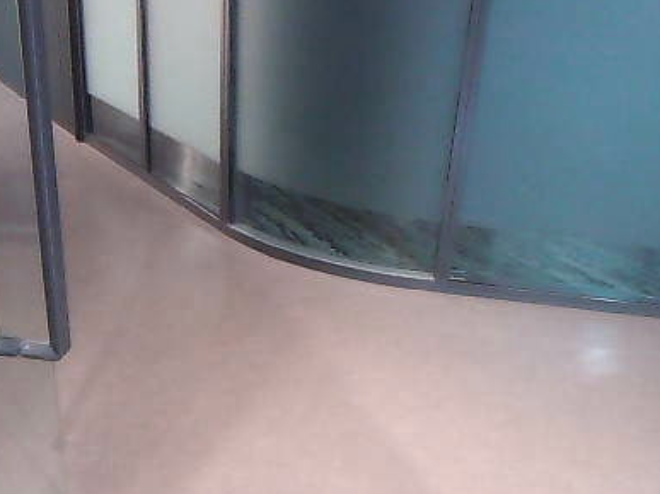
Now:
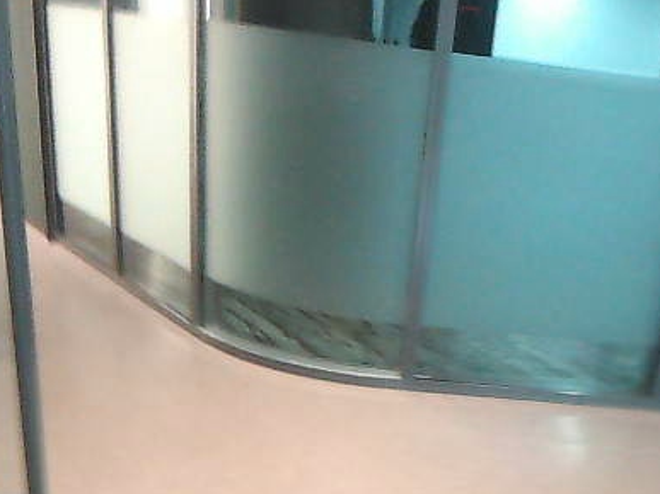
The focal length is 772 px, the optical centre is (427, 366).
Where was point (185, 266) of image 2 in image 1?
[214, 159]
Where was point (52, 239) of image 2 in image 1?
[80, 139]
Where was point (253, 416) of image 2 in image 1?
[283, 310]
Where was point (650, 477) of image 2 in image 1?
out of view
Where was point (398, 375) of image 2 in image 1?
[431, 277]
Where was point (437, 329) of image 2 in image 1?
[473, 232]
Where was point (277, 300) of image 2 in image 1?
[309, 196]
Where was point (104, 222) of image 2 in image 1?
[133, 117]
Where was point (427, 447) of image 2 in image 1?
[462, 346]
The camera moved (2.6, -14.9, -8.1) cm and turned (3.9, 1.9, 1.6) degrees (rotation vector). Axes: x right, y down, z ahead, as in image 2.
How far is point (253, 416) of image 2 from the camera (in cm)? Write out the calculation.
Same point in image 1: (283, 310)
Lens distortion: small
Corrected for the turn = (283, 310) rotated by (-3.9, -1.9, -1.6) degrees = (256, 367)
Shift in y = 367 − 416 = -49 px
Pixels from centre = 367 − 366 = 1 px
Depth = (focal length × move down − pixels from centre × move ahead) ÷ shift = (772 × (-14.9) − 1 × (-8.1)) ÷ (-49) = (-11502.8 − (-8.1)) ÷ (-49) = -11494.7 ÷ (-49) = 234.6 cm
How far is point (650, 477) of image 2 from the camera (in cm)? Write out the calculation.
Same point in image 1: out of view, so can't triangulate
Depth by eye ≈ 231.1 cm
